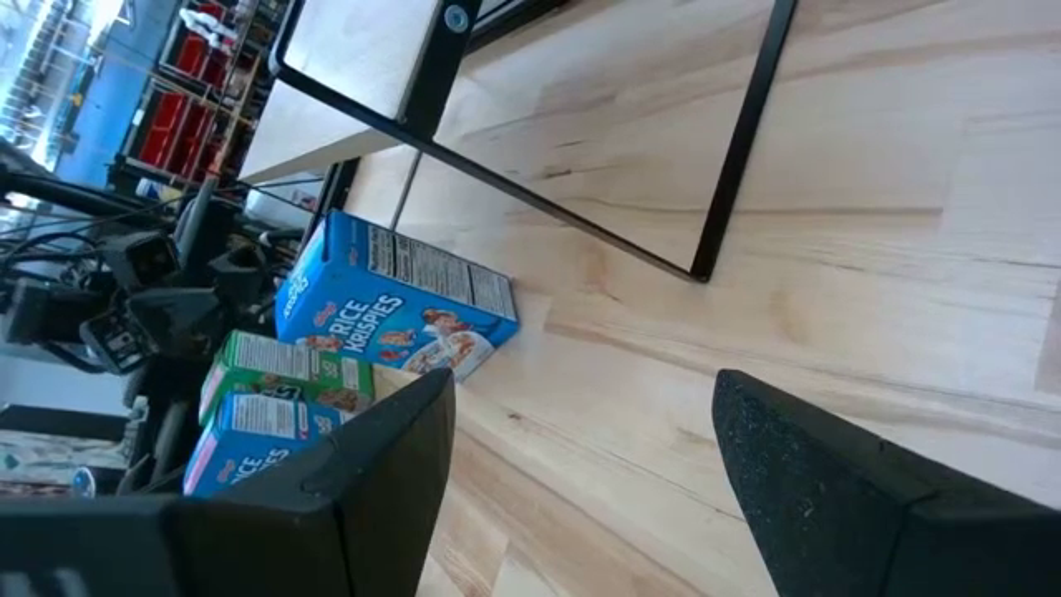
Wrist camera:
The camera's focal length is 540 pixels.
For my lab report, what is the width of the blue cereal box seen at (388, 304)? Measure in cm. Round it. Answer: 8
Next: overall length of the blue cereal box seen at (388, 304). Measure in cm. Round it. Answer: 12
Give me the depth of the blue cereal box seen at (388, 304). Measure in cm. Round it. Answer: 29
